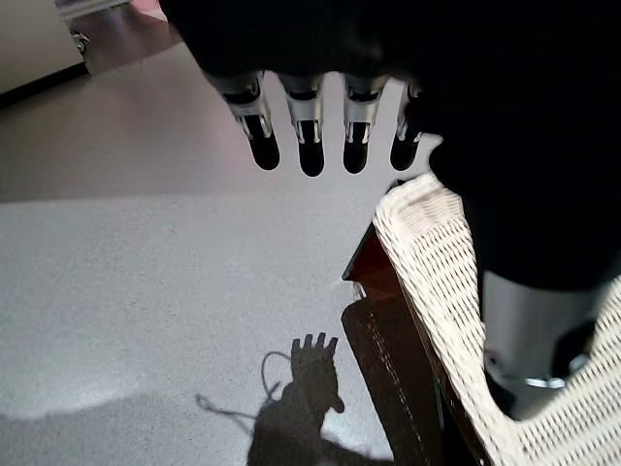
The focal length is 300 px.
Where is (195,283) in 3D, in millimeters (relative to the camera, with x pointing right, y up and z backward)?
(-248, -69, -619)

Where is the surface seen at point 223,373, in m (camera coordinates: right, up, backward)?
(-0.163, -0.215, -0.532)

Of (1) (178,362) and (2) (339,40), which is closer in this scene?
(2) (339,40)

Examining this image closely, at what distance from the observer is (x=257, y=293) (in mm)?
607

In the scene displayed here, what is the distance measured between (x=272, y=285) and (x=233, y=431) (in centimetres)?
25.6

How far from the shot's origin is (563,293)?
6.9 cm

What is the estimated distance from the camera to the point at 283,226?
68.8 centimetres

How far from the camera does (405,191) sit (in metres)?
0.383

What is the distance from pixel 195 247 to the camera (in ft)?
2.189

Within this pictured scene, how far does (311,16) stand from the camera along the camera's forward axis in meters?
0.064

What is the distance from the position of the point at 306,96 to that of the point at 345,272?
0.497 m

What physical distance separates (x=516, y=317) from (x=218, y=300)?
1.907 ft

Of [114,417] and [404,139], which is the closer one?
[404,139]

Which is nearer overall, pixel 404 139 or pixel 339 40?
pixel 339 40

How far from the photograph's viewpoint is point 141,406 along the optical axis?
0.503 meters

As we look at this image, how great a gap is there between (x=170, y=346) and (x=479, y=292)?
585 mm

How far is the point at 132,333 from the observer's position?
1.857 ft

